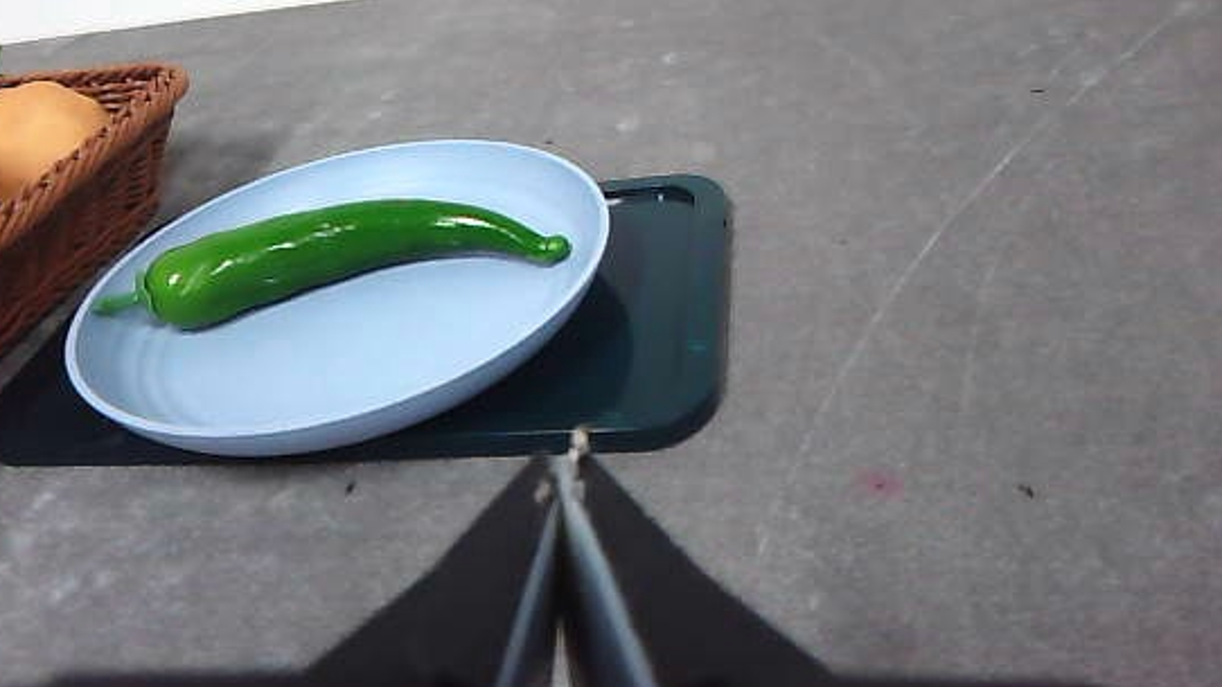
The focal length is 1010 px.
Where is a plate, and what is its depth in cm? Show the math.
Position in the image: (346, 363)
Endpoints: (72, 381), (608, 220)
Apparent size = √((608 − 72)² + (381 − 220)²) = 560 px
Real size ≈ 19.0 cm
Distance from the camera = focal length × real size ÷ apparent size = 1010 × 19.0 ÷ 560 = 34.3 cm
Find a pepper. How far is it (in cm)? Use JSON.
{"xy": [231, 273], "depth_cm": 38.6}
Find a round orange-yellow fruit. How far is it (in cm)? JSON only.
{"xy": [25, 127], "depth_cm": 45.5}
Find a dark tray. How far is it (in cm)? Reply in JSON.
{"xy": [630, 370], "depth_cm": 33.8}
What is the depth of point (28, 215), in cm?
39.1
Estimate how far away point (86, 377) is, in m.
0.345
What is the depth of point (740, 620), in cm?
8.7
